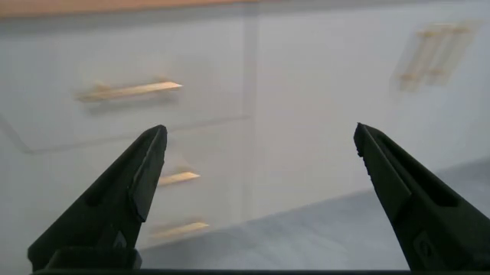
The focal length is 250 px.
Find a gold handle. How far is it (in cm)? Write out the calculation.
Pixel: (106, 92)
Opposite edges: (77, 97), (176, 83)
Size in pixels = sqrt((176 - 77)^2 + (97 - 83)^2) = 100 px
True size: about 14.6 cm
Distance from the camera = focal length * true size / size in pixels = 250 * 14.6 / 100 = 36.5 cm
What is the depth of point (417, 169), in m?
0.090
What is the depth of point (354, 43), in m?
0.452
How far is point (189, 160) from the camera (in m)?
0.527
